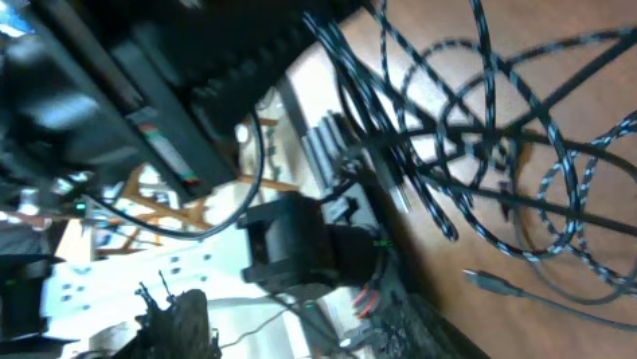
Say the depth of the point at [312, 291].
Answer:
38.2 cm
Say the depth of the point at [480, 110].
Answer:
42.2 cm
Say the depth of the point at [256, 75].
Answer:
15.1 cm
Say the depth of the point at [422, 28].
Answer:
49.1 cm
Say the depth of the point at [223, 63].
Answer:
14.5 cm
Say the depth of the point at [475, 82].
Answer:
40.3 cm
